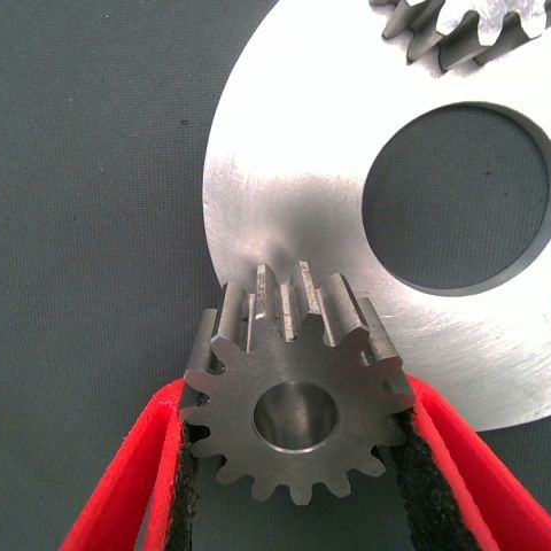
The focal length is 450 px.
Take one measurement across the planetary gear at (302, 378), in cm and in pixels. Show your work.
Physical size ~ 4.8 cm
Edges: (267, 498), (334, 274)
Size in the image = sqrt((334 - 267)**2 + (498 - 274)**2) = 234 px
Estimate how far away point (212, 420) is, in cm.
8.0
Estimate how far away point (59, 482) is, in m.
0.17
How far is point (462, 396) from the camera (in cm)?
13.1
